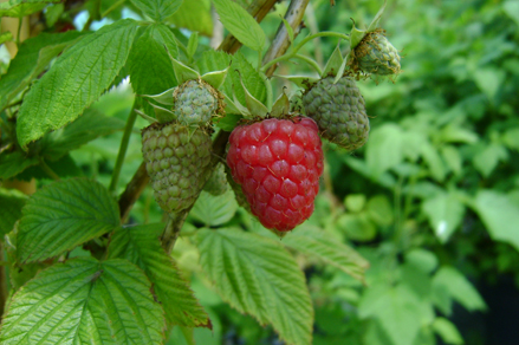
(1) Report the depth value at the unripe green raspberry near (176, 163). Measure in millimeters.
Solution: approximately 142 millimeters
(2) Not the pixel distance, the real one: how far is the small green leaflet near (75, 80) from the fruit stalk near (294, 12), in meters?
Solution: approximately 0.054 meters
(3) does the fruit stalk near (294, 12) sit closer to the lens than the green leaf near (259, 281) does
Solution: yep
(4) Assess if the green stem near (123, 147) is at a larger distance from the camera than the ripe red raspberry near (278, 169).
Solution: yep
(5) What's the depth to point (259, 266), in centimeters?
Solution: approximately 19.2 centimeters
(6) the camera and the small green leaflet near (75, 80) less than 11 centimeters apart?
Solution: nope
